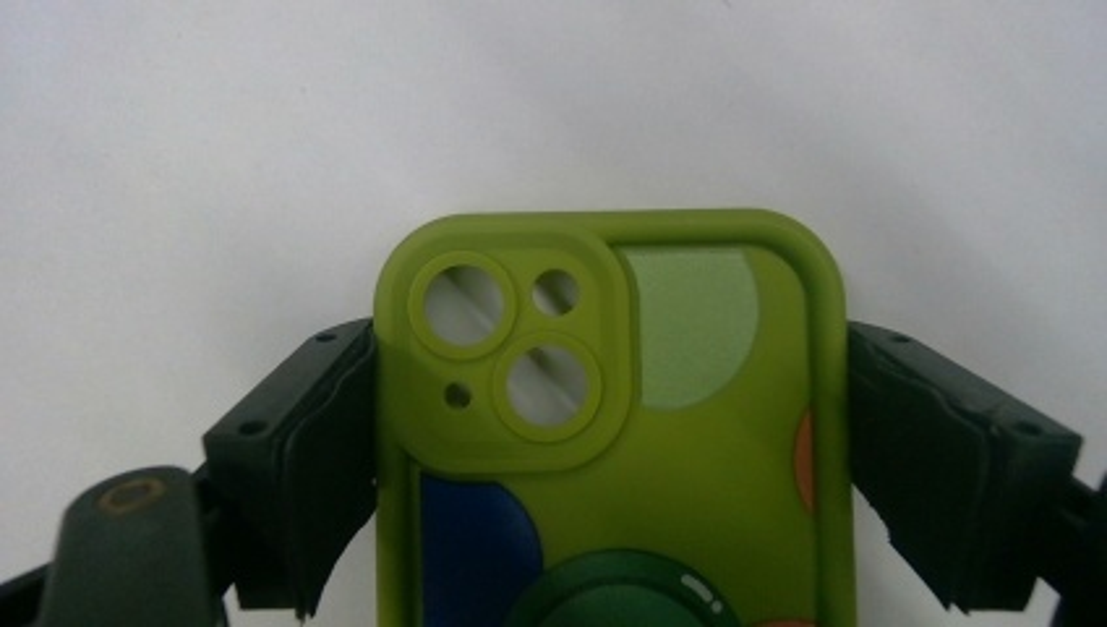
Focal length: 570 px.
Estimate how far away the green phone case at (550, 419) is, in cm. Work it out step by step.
True size ~ 6.8 cm
Opposite edges: (380, 421), (845, 417)
Apparent size = sqrt((845 - 380)**2 + (421 - 417)**2) = 465 px
Distance from the camera = focal length * true size / apparent size = 570 * 6.8 / 465 = 8.3 cm
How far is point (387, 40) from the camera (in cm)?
10.8
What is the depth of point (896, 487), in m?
0.07
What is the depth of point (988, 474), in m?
0.06
